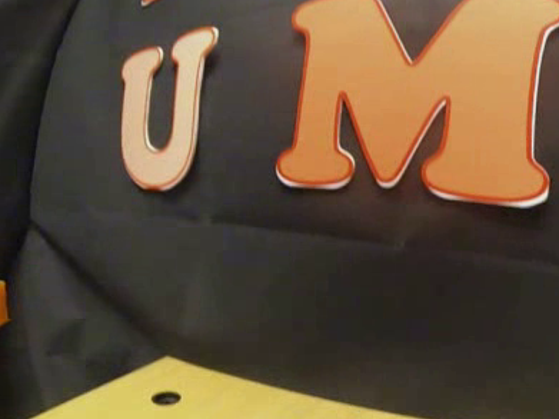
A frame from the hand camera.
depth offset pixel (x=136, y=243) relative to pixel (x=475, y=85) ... 0.397 m
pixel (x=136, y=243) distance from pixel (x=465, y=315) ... 0.618 m
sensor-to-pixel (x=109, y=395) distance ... 0.741 m
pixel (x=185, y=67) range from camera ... 0.719 m
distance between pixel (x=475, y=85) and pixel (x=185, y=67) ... 0.463 m
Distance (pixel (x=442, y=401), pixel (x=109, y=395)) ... 0.588 m
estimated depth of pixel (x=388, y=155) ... 0.541 m
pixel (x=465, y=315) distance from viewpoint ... 0.539 m
